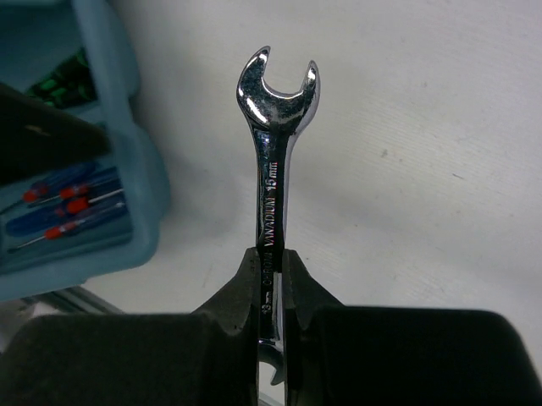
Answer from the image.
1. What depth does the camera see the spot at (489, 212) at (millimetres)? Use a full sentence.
The spot at (489, 212) appears at a camera distance of 273 millimetres.
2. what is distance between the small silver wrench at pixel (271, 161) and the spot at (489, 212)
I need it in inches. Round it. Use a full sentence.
A straight line from the small silver wrench at pixel (271, 161) to the spot at (489, 212) would be 9 inches long.
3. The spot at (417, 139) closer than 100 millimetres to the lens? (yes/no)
No.
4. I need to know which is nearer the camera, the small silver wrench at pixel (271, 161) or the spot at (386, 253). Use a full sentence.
Out of the small silver wrench at pixel (271, 161) and the spot at (386, 253), closest to the camera is the small silver wrench at pixel (271, 161).
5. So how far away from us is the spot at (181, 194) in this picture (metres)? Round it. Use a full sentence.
The distance between the lens and the spot at (181, 194) is 0.34 metres.
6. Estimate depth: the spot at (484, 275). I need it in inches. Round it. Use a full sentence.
Looking through the camera, the spot at (484, 275) is about 11 inches away.
